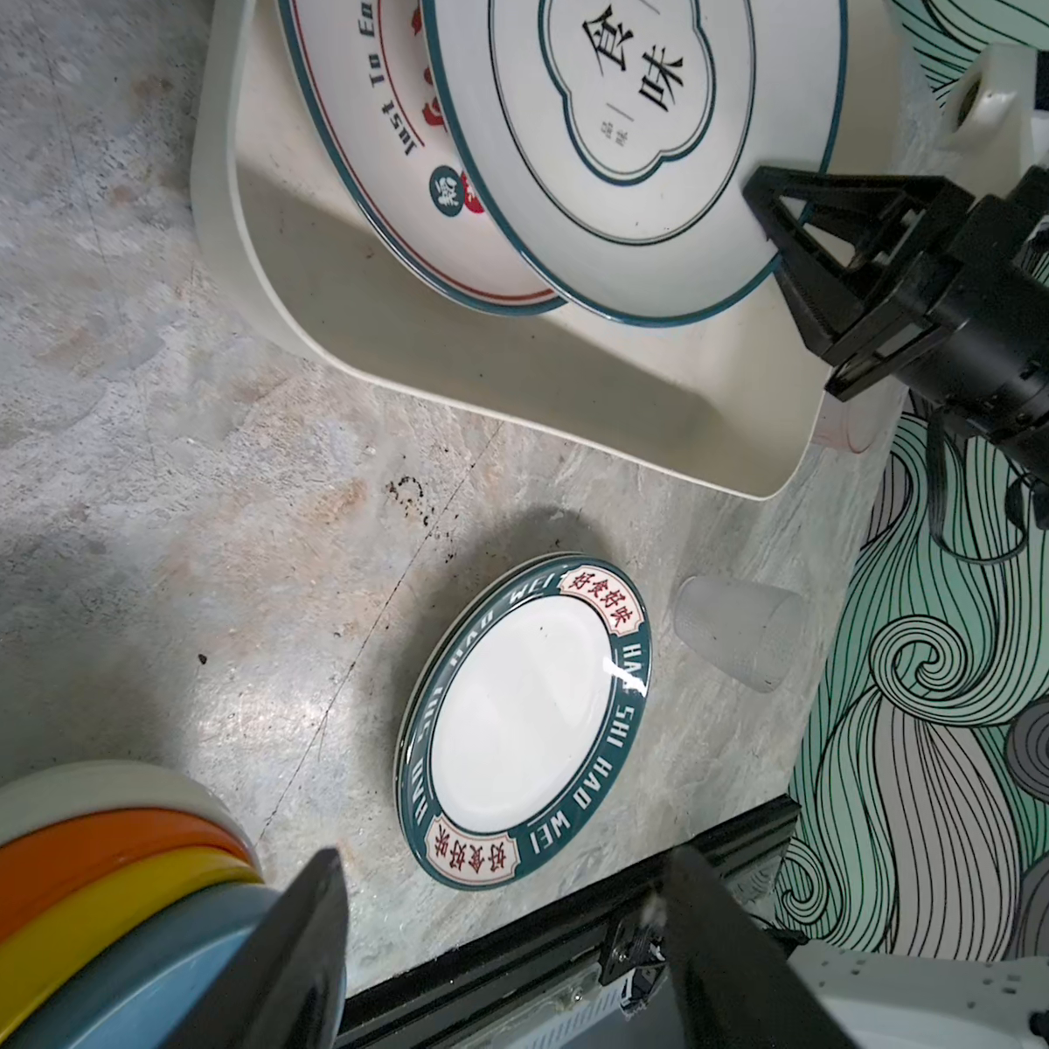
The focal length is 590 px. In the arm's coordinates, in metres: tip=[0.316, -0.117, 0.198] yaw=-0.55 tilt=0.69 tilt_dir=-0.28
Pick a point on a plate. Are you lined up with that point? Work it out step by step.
Plate: at (614, 128)
Going straight down, the gripper lands at: (199, 560)
Offset right in the picture: about 0.168 m
Offset up in the picture: about 0.158 m
Picture right, in the arm's axes = (cos(yaw), sin(yaw)) = (cos(-0.55), sin(-0.55)) = (0.853, -0.523)
Picture up, in the arm's axes = (-sin(yaw), cos(yaw)) = (0.523, 0.853)
Move = offset right * picture right + offset up * picture up = 0.168 * (0.853, -0.523) + 0.158 * (0.523, 0.853) = (0.226, 0.047) m
Target = tip + move = (0.316, -0.117) + (0.226, 0.047) = (0.542, -0.070) m
Distance to move = sqrt(0.226^2 + 0.047^2) = 0.231 m
Lined up (within 0.02 m)? 0.231 >= 0.02, so no
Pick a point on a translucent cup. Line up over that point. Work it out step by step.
Translucent cup: at (724, 639)
Going straight down, the gripper lands at: (199, 560)
Offset right in the picture: about 0.319 m
Offset up in the picture: about -0.112 m
Picture right, in the arm's axes = (cos(yaw), sin(yaw)) = (cos(-0.55), sin(-0.55)) = (0.853, -0.523)
Picture up, in the arm's axes = (-sin(yaw), cos(yaw)) = (0.523, 0.853)
Move = offset right * picture right + offset up * picture up = 0.319 * (0.853, -0.523) + (-0.112) * (0.523, 0.853) = (0.214, -0.262) m
Target = tip + move = (0.316, -0.117) + (0.214, -0.262) = (0.530, -0.379) m
Distance to move = sqrt(0.214^2 + (-0.262)^2) = 0.338 m
Lined up to begin with (within 0.02 m)? 0.338 >= 0.02, so no
